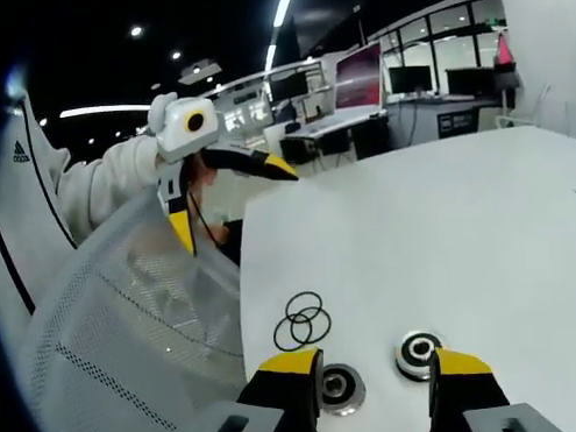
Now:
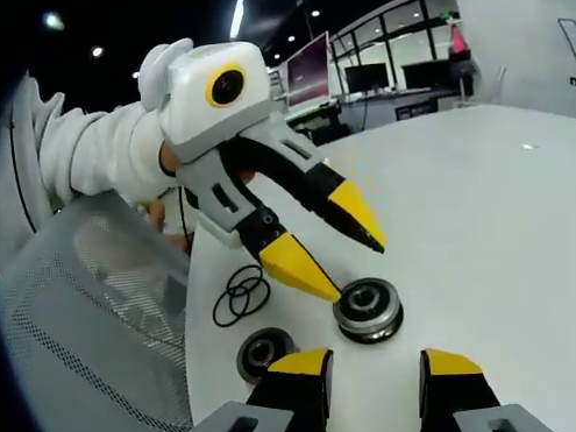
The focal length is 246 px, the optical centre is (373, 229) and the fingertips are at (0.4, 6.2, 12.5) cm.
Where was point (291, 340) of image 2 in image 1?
[359, 377]
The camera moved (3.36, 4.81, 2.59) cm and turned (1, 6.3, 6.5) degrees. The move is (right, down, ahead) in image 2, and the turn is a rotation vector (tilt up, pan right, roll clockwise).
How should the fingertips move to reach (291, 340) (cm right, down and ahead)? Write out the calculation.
Same point in image 1: (359, 377)
Lens distortion: too large to triangulate
Estimated depth ~ 13.1 cm
Right of the camera ~ -4.9 cm
Down from the camera ~ 6.6 cm
From the fingertips = (right, down, depth) - fingertips = (-4.9, 6.6, 13.1) - (0.4, 6.2, 12.5) = (-5.3, 0.4, 0.6) cm
Is that point where the fingertips would close? no
